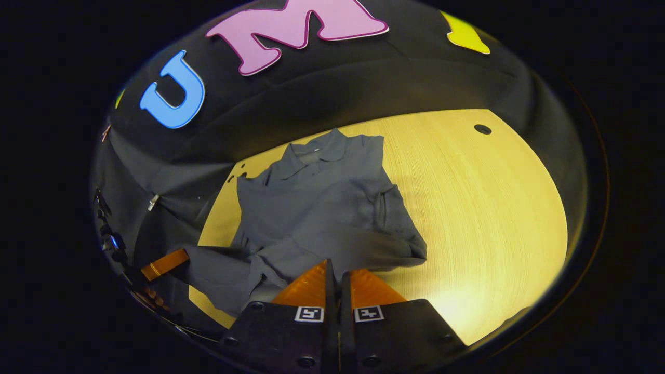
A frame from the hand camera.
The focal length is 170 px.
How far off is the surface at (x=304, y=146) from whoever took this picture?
Around 20.2 in.

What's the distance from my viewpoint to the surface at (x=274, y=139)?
Around 22.1 in.

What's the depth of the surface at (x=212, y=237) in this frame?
Around 16.9 in.

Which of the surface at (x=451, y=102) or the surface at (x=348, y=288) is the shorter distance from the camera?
The surface at (x=348, y=288).

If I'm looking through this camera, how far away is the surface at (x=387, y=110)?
Around 17.3 in.

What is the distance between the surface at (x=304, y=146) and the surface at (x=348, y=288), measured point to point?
Around 19.4 in.

